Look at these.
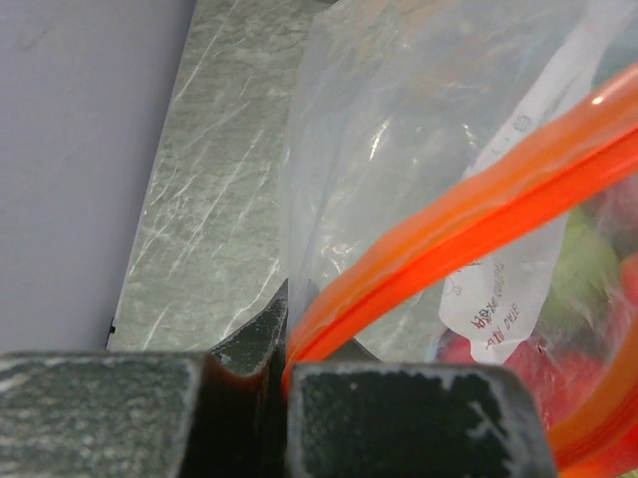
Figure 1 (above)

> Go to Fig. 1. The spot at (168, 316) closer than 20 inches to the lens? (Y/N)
Y.
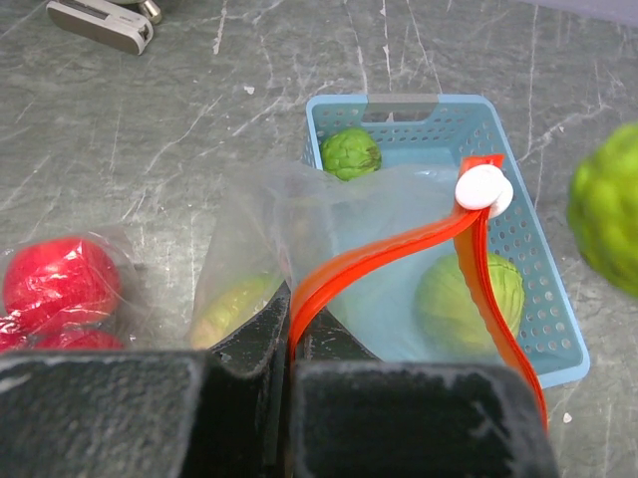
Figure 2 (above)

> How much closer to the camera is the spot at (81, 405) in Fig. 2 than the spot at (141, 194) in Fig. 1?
18.0 inches.
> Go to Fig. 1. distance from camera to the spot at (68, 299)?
16.8 inches.
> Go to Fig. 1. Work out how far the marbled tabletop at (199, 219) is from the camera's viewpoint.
17.1 inches.
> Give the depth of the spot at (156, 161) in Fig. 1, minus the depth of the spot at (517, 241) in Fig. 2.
3.0 inches.
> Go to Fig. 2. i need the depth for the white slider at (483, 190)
4.8 inches.
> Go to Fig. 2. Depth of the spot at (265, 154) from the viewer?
17.2 inches.
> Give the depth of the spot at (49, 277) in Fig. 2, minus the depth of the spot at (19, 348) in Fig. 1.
-4.3 inches.
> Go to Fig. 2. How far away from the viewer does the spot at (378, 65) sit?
20.5 inches.
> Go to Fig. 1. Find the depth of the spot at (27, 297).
15.2 inches.
